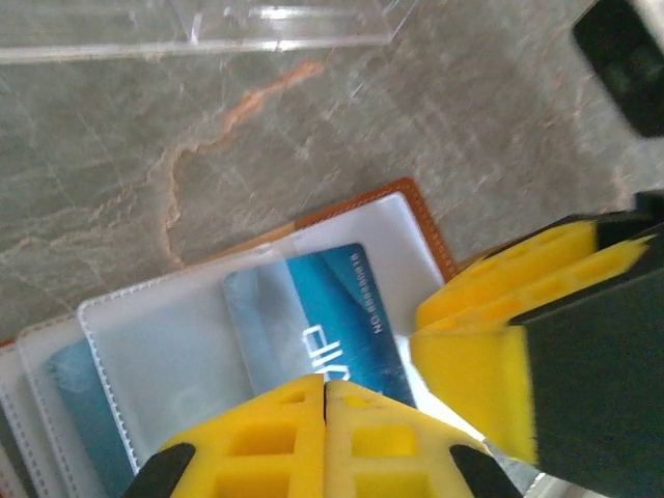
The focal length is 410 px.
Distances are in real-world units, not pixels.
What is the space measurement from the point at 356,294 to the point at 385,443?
0.207 ft

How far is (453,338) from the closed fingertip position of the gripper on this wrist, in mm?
35

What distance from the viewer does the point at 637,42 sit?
0.110m

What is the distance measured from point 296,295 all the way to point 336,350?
0.068ft

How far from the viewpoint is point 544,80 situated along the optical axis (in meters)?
0.257

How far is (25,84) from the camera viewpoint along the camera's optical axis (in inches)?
4.27

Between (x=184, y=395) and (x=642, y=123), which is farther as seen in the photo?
(x=642, y=123)

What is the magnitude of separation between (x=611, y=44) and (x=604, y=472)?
11.4 cm

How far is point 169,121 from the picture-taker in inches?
4.96

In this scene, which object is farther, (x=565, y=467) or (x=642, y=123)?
(x=642, y=123)

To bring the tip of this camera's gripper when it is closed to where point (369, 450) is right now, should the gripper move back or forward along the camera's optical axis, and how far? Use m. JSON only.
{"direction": "back", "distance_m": 0.022}

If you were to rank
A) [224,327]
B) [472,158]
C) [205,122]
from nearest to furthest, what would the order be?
1. [224,327]
2. [205,122]
3. [472,158]

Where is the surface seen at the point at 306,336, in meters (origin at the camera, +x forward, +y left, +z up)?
(0.118, 0.006, -0.025)

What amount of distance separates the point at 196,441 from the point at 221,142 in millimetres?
95

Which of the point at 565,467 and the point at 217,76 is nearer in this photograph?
the point at 565,467

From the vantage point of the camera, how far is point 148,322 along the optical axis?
0.104 m

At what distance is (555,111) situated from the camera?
0.255m

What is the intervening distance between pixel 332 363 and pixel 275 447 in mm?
48

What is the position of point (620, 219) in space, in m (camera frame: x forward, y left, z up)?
(0.122, -0.089, 0.009)

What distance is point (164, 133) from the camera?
0.124 m

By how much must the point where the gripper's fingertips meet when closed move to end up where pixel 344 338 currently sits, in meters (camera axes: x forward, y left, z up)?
(0.031, -0.004, 0.008)

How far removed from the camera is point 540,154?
23.2 centimetres

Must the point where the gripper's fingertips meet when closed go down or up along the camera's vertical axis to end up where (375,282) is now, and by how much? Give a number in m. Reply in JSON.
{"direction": "up", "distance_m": 0.024}

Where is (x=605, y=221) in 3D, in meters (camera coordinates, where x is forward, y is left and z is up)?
(0.123, -0.085, 0.009)

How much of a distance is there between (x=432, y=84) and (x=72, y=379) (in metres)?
0.187

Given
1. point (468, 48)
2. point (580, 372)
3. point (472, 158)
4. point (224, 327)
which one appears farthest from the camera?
point (468, 48)

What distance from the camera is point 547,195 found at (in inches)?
8.85
